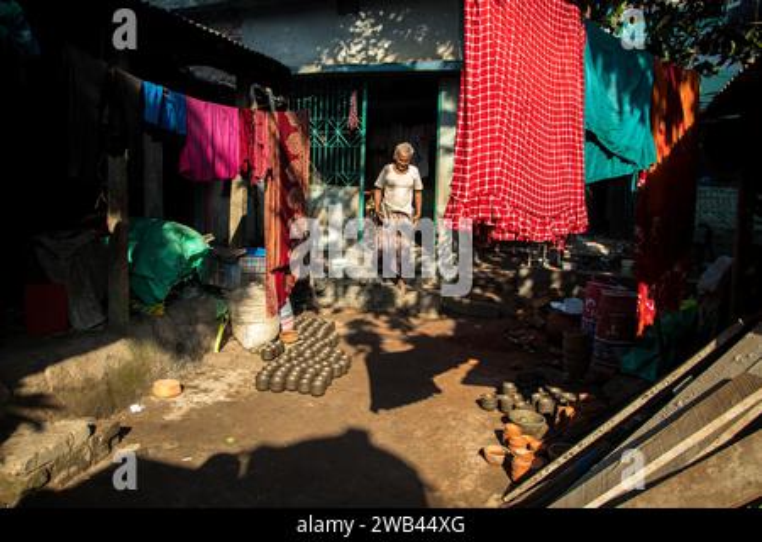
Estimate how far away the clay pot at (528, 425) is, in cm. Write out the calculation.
Edge pixels: (509, 411), (546, 432)
Actual span: about 36.5 cm
Span in pixels = sqrt((546 - 509)^2 + (432 - 411)^2) = 43 px
Focal length: about 530 px
Depth = focal length * actual span / span in pixels = 530 * 36.5 / 43 = 449.9 cm
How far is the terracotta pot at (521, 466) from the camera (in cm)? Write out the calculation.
Edge pixels: (510, 473), (535, 455)
Actual span: about 22.3 cm
Span in pixels = sqrt((535 - 510)^2 + (473 - 455)^2) = 31 px
Depth = focal length * actual span / span in pixels = 530 * 22.3 / 31 = 381.3 cm
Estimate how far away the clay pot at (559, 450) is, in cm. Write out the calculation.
Edge pixels: (547, 456), (570, 444)
Actual span: about 19.4 cm
Span in pixels = sqrt((570 - 547)^2 + (456 - 444)^2) = 26 px
Depth = focal length * actual span / span in pixels = 530 * 19.4 / 26 = 395.5 cm
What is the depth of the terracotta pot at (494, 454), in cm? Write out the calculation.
Edge pixels: (480, 452), (508, 452)
Actual span: about 22.1 cm
Span in pixels = 508 - 480 = 28 px
Depth = focal length * actual span / span in pixels = 530 * 22.1 / 28 = 418.3 cm
